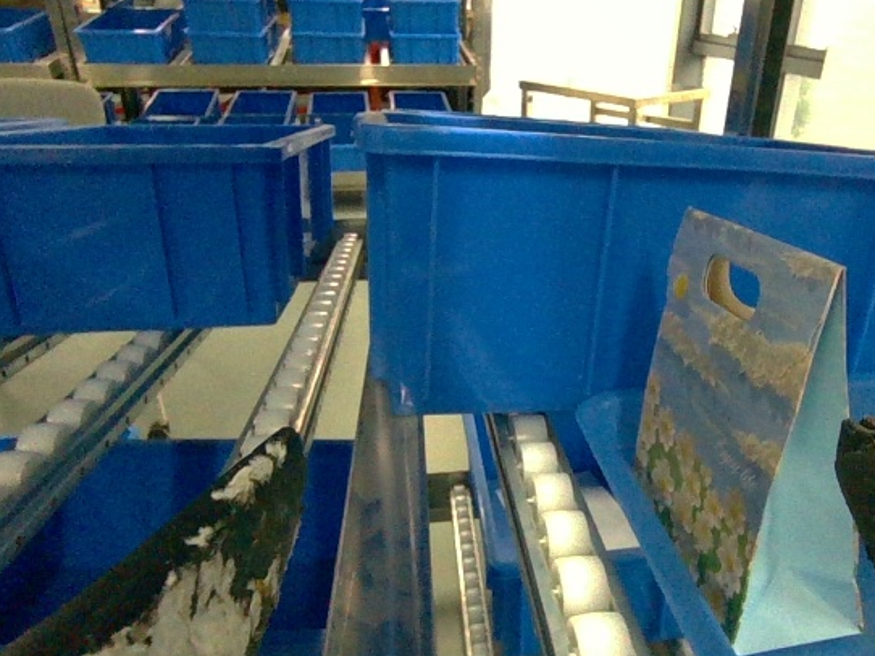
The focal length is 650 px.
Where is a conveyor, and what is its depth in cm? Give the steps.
Position in the image: (556, 546)
Edges: (523, 564), (598, 532)
Size in the image = sqrt((598 - 523)^2 + (564 - 532)^2) = 82 px
Actual size: about 4.2 cm
Distance from the camera = focal length * actual size / size in the image = 650 * 4.2 / 82 = 33.3 cm
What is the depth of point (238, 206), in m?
0.587
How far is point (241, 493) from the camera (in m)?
0.080
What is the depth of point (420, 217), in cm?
35.9
